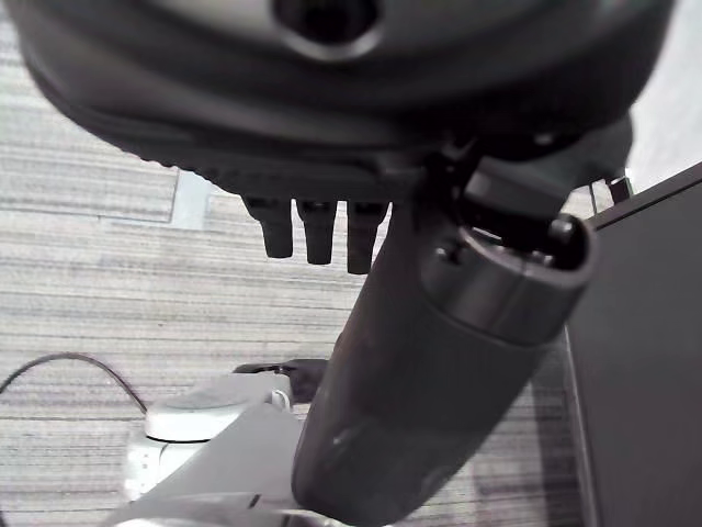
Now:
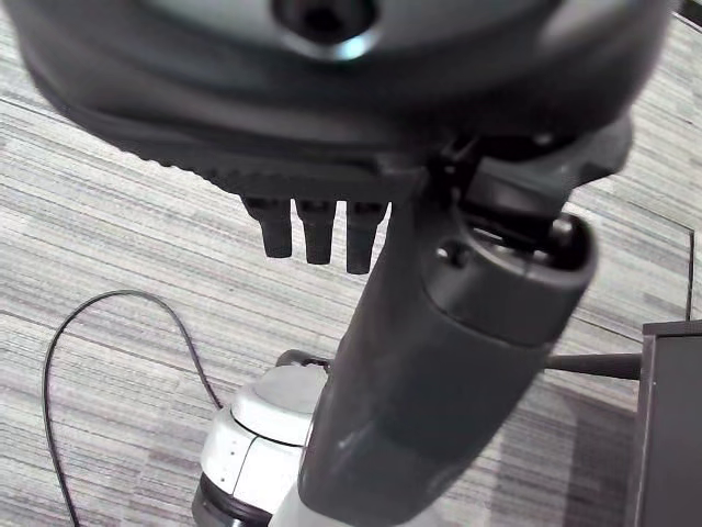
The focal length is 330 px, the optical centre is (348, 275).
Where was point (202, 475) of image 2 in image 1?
hidden
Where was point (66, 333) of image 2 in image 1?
hidden
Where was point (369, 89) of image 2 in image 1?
on the gripper
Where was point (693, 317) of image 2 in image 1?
out of view
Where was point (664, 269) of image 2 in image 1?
out of view
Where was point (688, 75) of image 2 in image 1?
out of view
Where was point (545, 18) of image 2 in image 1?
on the gripper
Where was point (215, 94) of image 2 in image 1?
on the gripper
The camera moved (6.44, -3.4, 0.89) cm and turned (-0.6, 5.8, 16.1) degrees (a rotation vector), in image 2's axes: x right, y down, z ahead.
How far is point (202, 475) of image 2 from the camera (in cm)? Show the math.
Match in image 1: hidden, so can't triangulate
Estimated depth ≈ 63.0 cm
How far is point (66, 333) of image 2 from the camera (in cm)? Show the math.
Match in image 1: hidden, so can't triangulate
Estimated depth ≈ 72.3 cm
